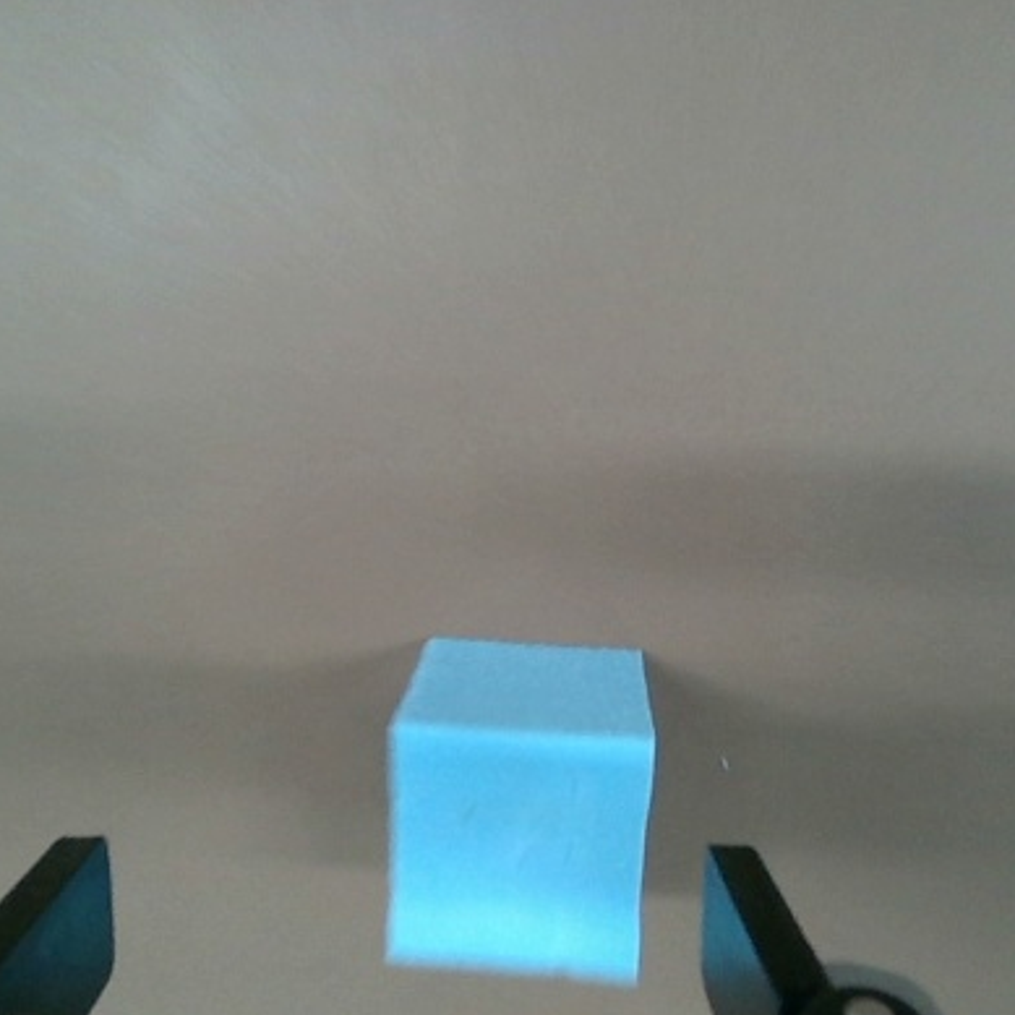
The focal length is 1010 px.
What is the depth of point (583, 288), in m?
0.260
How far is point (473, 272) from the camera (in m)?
0.262
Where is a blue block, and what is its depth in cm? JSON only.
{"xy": [520, 804], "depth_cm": 22.0}
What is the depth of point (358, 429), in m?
0.272
